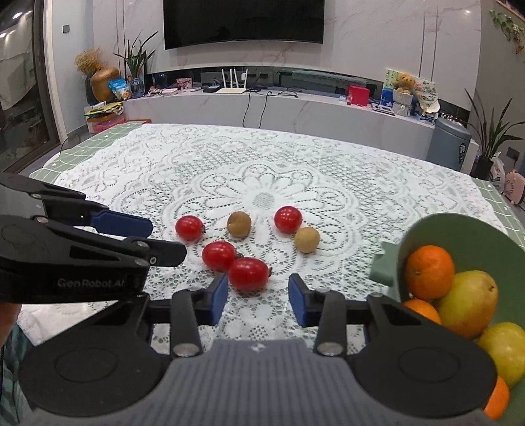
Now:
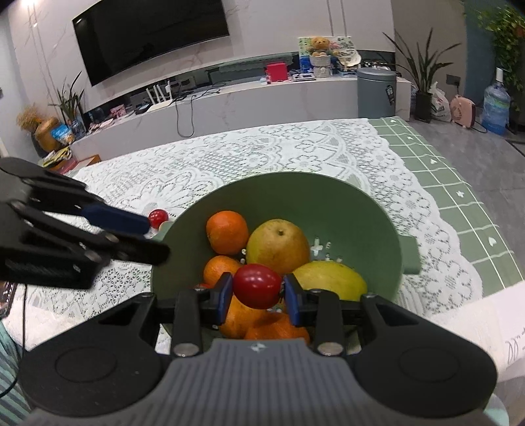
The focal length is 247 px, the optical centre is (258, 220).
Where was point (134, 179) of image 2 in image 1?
[228, 155]
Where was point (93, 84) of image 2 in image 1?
[166, 48]
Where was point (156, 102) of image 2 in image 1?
[228, 86]
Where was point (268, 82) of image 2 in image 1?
[348, 103]
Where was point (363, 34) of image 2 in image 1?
[446, 84]
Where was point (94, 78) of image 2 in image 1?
[169, 42]
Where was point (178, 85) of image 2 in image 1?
[255, 76]
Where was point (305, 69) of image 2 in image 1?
[384, 101]
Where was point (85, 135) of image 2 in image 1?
[143, 96]
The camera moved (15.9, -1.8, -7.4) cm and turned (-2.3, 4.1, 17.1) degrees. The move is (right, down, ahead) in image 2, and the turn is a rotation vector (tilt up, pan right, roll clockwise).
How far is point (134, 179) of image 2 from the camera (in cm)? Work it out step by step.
In image 1: (228, 155)
Lens distortion: too large to triangulate
Estimated depth: about 50.1 cm
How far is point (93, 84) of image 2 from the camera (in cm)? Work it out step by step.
In image 1: (166, 48)
Lens distortion: too large to triangulate
Estimated depth: about 146.2 cm
